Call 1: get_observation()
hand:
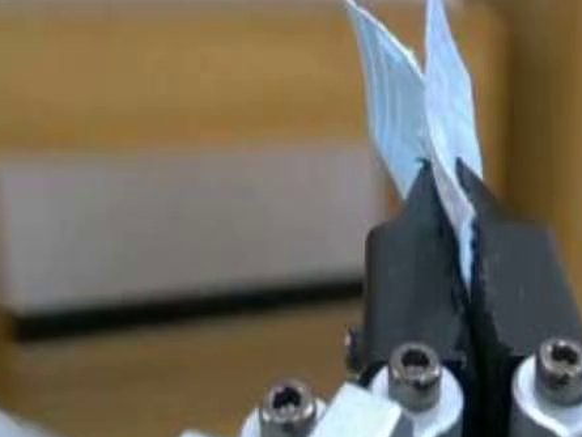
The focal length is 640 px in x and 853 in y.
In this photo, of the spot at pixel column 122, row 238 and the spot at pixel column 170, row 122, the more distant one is the spot at pixel column 122, row 238.
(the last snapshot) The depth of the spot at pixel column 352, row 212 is 1.3m.
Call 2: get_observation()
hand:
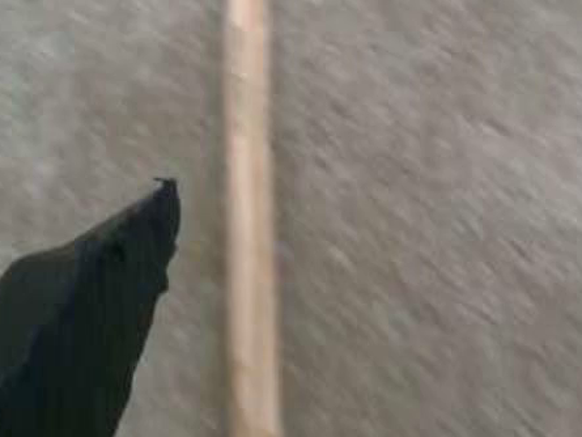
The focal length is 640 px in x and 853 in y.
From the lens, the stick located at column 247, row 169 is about 0.2m away.
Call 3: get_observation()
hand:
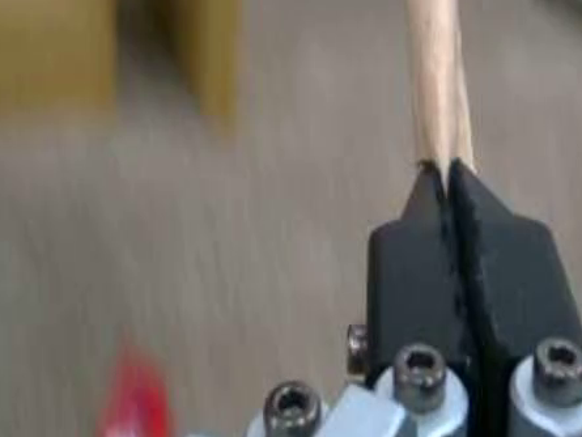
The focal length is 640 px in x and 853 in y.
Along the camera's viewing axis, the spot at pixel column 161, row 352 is 0.5m out.
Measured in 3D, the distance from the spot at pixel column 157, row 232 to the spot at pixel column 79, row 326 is 0.1m.
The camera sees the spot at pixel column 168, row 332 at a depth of 0.5m.
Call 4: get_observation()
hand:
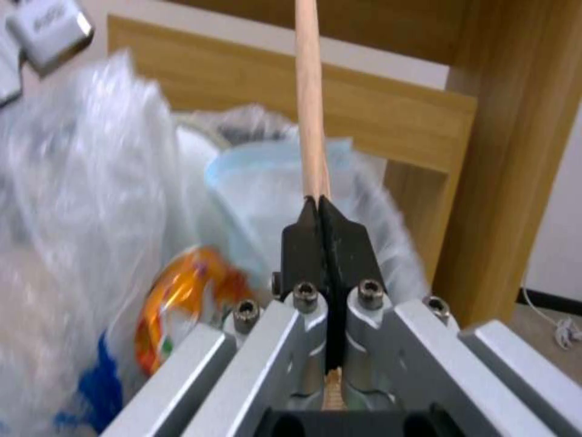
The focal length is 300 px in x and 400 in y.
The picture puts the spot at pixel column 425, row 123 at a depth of 0.5m.
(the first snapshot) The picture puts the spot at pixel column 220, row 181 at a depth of 1.2m.
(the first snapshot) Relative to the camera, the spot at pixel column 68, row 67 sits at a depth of 0.6m.
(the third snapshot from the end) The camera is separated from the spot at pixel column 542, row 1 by 0.3m.
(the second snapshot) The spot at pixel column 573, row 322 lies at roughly 0.2m from the camera.
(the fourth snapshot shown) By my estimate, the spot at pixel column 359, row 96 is 0.5m from the camera.
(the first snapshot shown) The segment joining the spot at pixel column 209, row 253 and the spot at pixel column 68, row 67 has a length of 0.7m.
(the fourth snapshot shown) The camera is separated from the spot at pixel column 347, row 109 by 0.5m.
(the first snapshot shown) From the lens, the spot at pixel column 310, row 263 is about 1.3m away.
